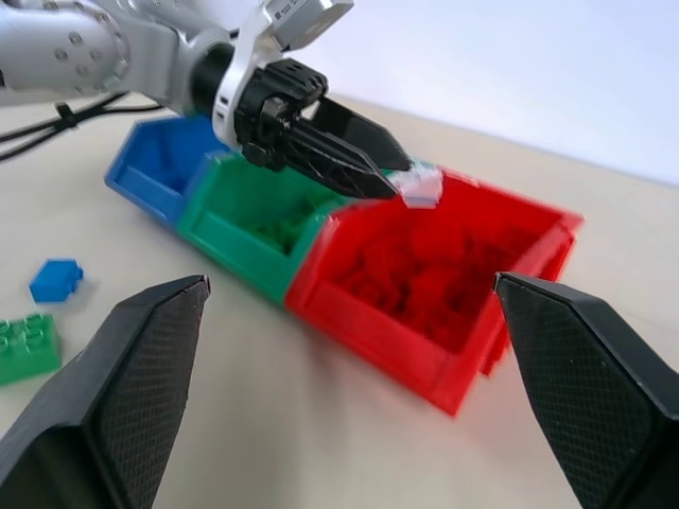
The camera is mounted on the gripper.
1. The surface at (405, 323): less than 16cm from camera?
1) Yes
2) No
2
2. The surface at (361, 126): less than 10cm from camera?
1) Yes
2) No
2
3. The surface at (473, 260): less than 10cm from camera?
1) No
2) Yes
1
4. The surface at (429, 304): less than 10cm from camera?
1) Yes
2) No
2
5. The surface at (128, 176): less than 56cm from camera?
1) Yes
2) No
1
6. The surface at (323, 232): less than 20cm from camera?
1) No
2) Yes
1
